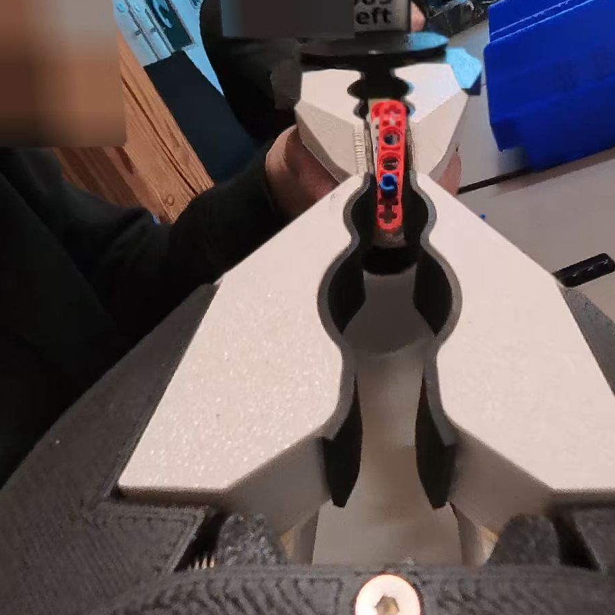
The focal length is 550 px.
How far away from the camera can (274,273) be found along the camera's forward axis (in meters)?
0.099

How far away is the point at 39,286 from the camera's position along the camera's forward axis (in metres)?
0.361

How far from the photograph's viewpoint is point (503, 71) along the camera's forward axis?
1.085 ft

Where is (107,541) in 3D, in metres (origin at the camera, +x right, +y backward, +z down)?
(-0.020, -0.067, 0.024)

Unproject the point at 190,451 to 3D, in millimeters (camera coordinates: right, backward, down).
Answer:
(-13, -74, 17)

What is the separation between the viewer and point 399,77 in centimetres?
20.7

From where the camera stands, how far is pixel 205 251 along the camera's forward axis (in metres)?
0.362

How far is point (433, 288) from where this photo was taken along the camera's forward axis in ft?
0.328

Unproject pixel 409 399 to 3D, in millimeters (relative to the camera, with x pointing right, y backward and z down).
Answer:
(50, -257, 41)

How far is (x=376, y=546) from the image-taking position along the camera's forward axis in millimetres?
206

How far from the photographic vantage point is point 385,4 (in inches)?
10.08

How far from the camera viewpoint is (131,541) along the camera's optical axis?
0.217ft
